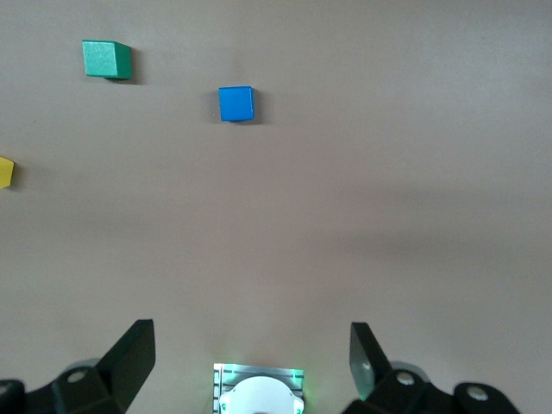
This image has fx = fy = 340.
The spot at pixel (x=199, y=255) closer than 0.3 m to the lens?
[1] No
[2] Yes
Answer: 1
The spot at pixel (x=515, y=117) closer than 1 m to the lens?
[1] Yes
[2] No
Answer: 1
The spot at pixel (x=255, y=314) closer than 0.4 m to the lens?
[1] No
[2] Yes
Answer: 1
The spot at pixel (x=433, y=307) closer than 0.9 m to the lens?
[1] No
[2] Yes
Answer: 2
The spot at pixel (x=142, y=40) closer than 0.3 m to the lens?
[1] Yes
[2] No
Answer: 2
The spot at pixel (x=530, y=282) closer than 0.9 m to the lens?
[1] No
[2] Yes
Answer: 2
